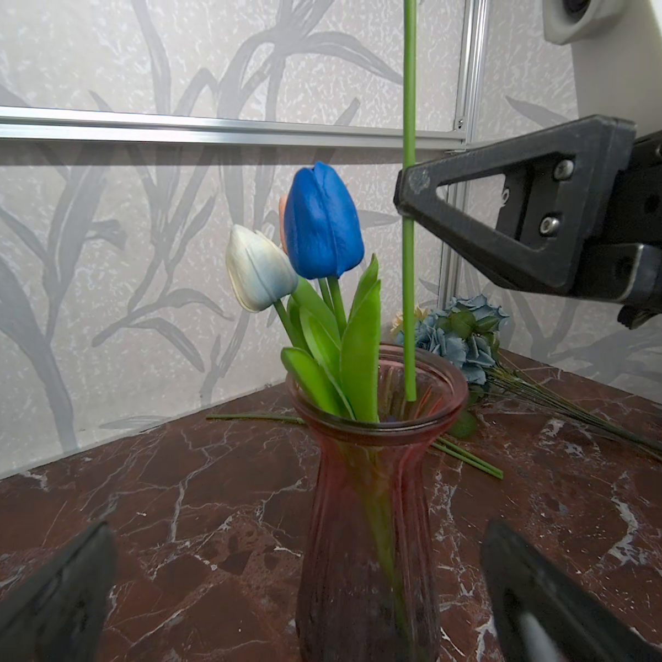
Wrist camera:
In the left-right direction, the white tulip seen at x=263, y=279 is displaced from the claw by 1.7 centimetres left.
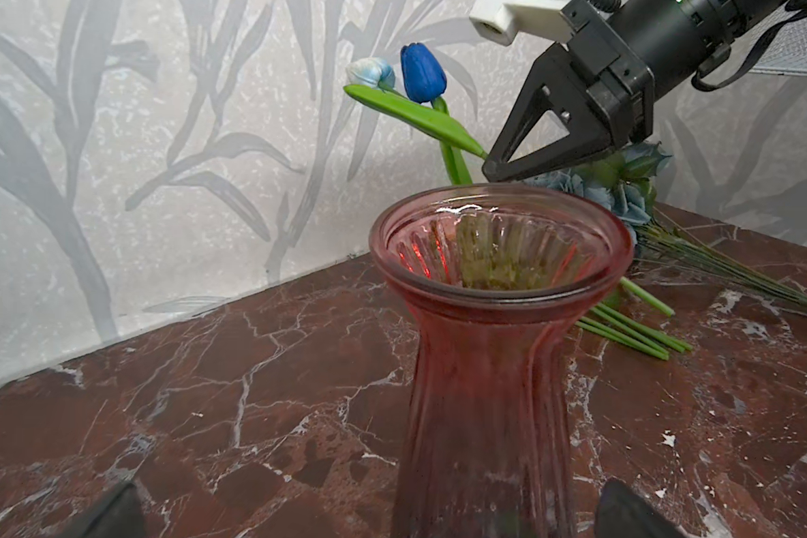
In the left-right direction, the vase seen at x=500, y=260 is displaced from the claw by 6.4 centimetres right.
